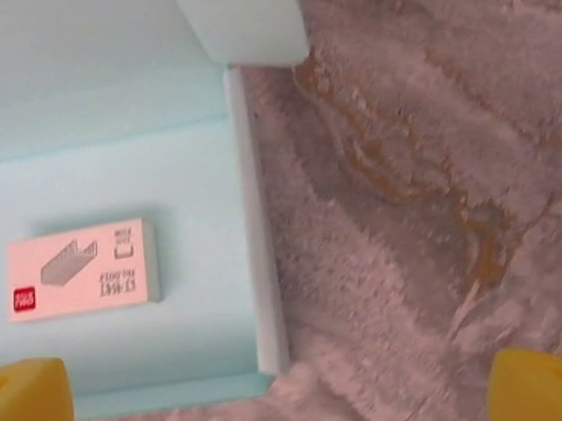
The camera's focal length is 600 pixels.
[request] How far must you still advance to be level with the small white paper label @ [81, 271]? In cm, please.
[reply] Roughly 10.8 cm
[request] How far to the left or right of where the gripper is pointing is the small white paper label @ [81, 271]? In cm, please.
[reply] Left: 7.0 cm
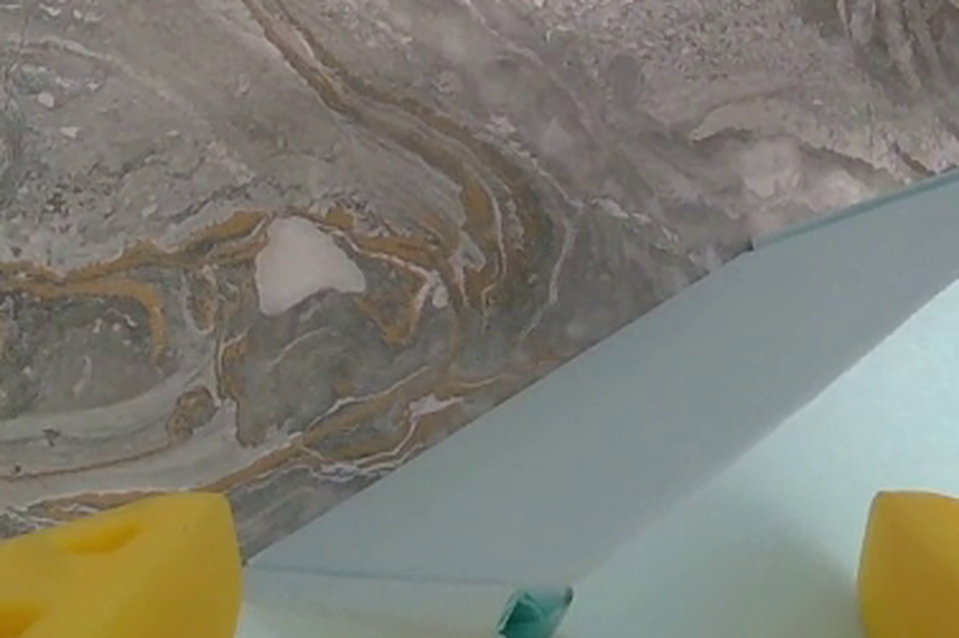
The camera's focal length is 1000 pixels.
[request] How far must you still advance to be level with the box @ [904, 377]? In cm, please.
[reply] Roughly 2.6 cm
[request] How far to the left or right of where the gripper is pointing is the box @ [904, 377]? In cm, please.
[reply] Right: 4.2 cm
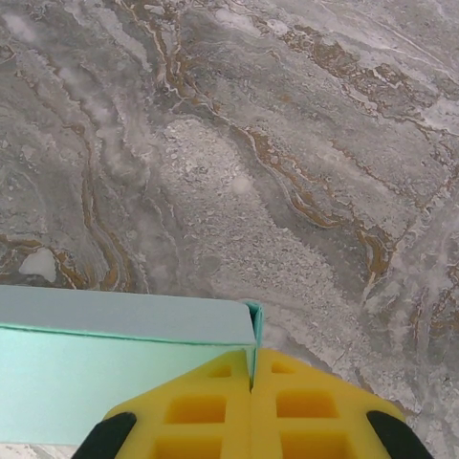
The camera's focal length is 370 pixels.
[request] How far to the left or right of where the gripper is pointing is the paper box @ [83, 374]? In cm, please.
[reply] Left: 4.2 cm
